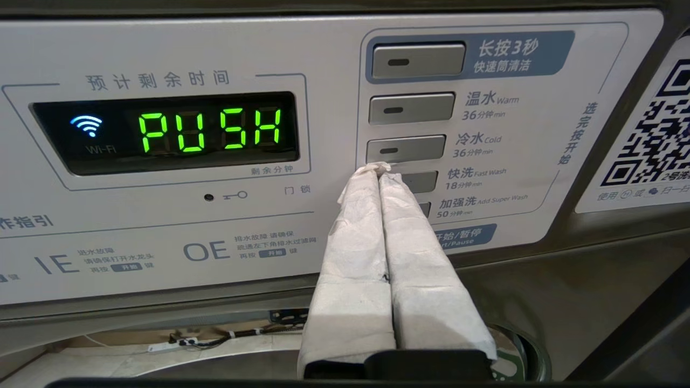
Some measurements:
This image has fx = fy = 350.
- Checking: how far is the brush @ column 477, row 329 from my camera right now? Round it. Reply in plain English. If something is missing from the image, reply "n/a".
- n/a
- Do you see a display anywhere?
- yep
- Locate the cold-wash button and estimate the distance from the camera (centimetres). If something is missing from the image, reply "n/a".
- column 405, row 149, 12cm
